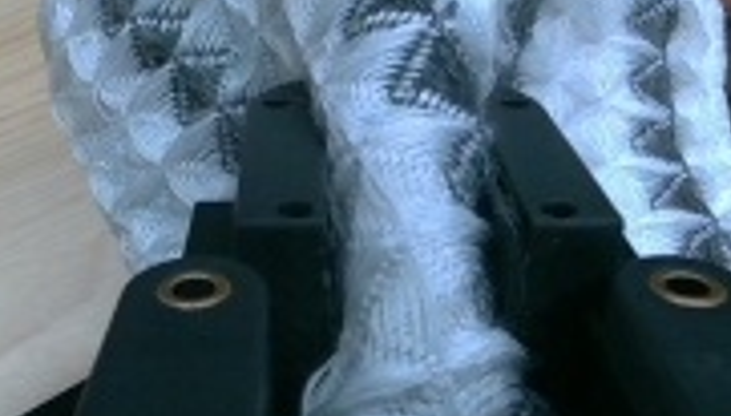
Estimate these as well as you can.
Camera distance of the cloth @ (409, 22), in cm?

~9.5 centimeters

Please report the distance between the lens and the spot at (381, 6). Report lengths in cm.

~9.6 centimeters

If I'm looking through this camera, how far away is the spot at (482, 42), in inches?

~3.9 inches

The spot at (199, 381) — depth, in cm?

~6.4 centimeters

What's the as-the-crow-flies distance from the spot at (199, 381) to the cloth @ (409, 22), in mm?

~48 millimeters

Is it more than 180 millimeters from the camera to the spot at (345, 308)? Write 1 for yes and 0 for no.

0

